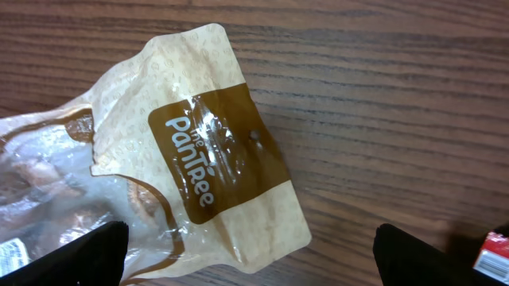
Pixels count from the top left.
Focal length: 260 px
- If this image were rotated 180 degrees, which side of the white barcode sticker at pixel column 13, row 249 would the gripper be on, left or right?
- Left
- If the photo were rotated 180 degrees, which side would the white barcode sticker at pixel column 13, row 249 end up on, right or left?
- Right
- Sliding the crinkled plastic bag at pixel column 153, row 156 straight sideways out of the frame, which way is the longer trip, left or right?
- Right
